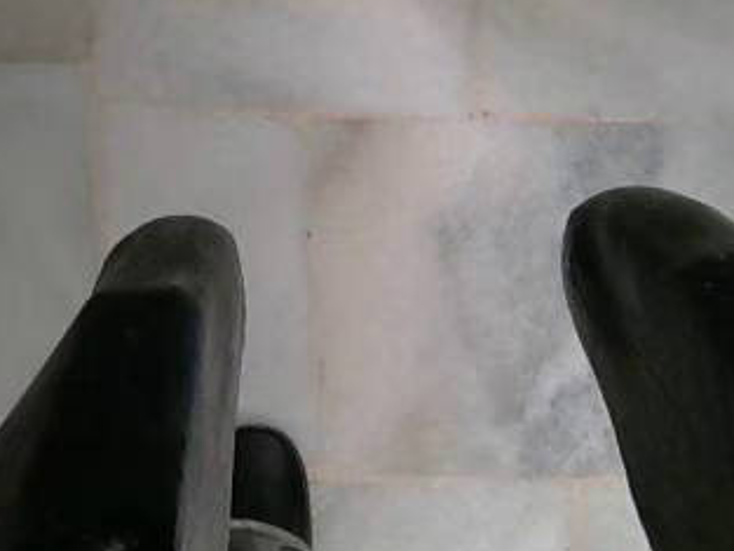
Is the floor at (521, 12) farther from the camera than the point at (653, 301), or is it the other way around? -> floor at (521, 12)
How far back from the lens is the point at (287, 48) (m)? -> 0.680
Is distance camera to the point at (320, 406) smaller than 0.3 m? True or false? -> false
